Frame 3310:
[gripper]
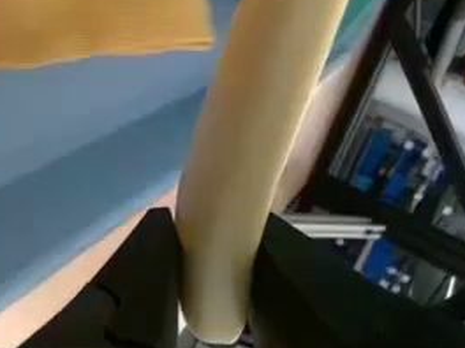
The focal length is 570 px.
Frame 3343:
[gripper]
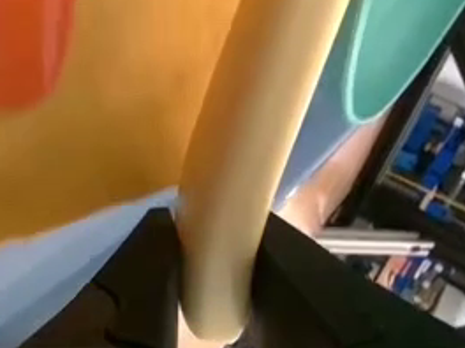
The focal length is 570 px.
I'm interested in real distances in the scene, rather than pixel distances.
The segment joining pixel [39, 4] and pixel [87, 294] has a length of 1.7 inches.
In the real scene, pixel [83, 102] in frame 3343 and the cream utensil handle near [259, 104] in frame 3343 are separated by 1.6 inches, point to point.
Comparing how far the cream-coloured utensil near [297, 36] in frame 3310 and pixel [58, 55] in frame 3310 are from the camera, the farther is pixel [58, 55] in frame 3310.
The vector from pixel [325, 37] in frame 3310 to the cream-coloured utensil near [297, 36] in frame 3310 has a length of 0.2 inches.
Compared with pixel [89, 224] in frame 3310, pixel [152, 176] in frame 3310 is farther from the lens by 1.2 inches.
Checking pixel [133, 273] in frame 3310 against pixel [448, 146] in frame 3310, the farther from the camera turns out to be pixel [448, 146] in frame 3310.
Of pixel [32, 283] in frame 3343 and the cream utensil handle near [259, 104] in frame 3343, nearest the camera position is the cream utensil handle near [259, 104] in frame 3343.
